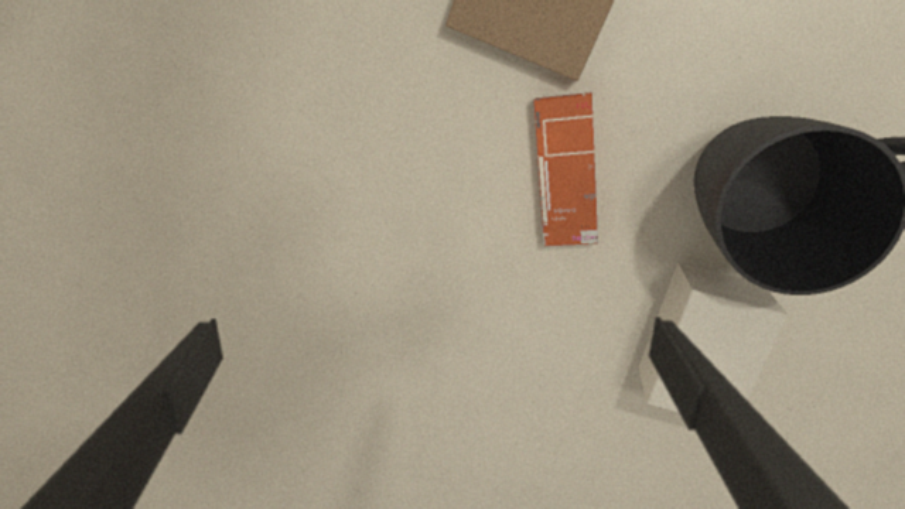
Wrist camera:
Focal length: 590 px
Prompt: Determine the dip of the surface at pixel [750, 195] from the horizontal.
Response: About 0°

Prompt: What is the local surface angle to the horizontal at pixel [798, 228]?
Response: About 82°

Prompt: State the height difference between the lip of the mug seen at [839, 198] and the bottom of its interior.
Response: About 82 millimetres

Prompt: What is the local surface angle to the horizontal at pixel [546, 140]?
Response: About 0°

